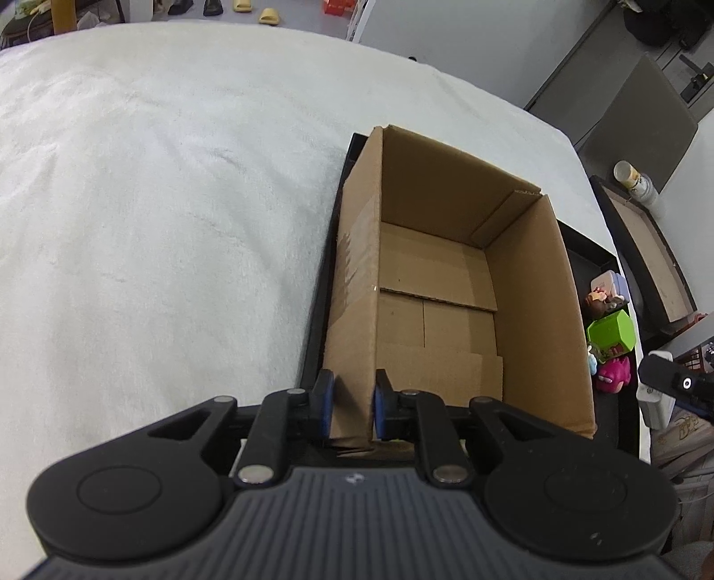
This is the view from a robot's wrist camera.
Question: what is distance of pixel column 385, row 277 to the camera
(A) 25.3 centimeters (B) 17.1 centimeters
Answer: A

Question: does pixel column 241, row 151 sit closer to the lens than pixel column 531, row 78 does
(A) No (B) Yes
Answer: B

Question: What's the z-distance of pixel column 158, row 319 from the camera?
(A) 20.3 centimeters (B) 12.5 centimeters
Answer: A

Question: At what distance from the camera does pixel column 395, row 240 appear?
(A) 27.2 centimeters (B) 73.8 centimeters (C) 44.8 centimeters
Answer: A

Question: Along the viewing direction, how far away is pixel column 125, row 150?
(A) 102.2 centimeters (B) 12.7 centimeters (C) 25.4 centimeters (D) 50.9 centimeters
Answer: C

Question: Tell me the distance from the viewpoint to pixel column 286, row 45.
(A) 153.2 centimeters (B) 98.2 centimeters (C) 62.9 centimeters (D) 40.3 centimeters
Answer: D

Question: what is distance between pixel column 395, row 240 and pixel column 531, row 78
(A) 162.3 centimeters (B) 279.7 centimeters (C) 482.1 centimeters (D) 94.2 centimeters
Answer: A

